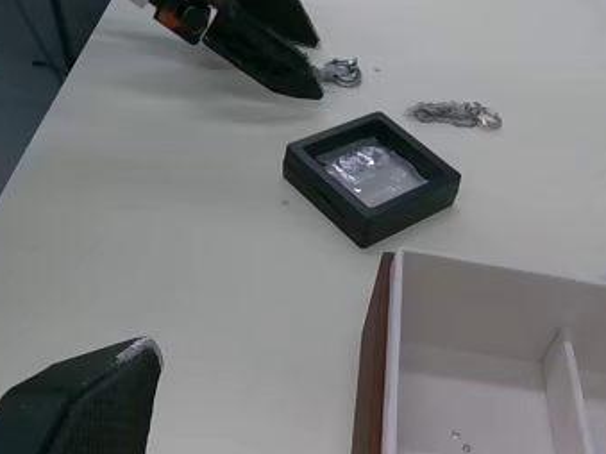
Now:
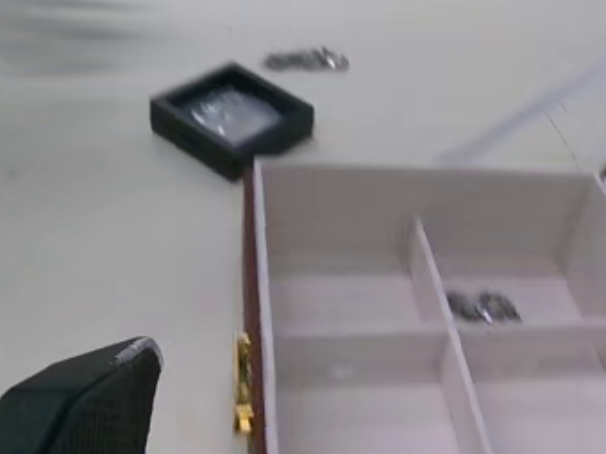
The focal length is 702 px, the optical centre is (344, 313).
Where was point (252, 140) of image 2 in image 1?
[391, 206]
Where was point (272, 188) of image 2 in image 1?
[411, 279]
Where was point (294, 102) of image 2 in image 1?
[439, 166]
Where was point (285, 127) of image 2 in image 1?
[427, 195]
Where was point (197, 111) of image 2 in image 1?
[334, 165]
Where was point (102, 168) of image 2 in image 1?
[228, 214]
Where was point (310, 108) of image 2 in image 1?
[456, 175]
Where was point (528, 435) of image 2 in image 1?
out of view
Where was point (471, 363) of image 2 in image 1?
out of view
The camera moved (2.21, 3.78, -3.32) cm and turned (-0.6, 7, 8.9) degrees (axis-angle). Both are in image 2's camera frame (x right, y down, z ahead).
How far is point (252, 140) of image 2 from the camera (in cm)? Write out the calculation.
Same point in image 1: (391, 206)
Lens distortion: small
Without the rotation = (391, 206) rotated by (0.6, -7, -8.9) degrees = (288, 199)
Parallax in y = 199 - 140 = 59 px
Pixels from centre = 199 - 313 = -114 px
Depth = (focal length * move down - pixels from centre * move ahead) / parallax = (702 * 3.78 - (-114) * (-3.32)) / 59 = (2653.56 - 378.48) / 59 = 2275.08 / 59 = 38.6 cm
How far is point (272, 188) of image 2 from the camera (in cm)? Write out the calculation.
Same point in image 1: (411, 279)
Lens distortion: small
Without the rotation = (411, 279) rotated by (0.6, -7, -8.9) degrees = (319, 269)
Parallax in y = 269 - 188 = 81 px
Pixels from centre = 269 - 313 = -44 px
Depth = (focal length * move down - pixels from centre * move ahead) / parallax = (702 * 3.78 - (-44) * (-3.32)) / 81 = (2653.56 - 146.08) / 81 = 2507.48 / 81 = 31.0 cm
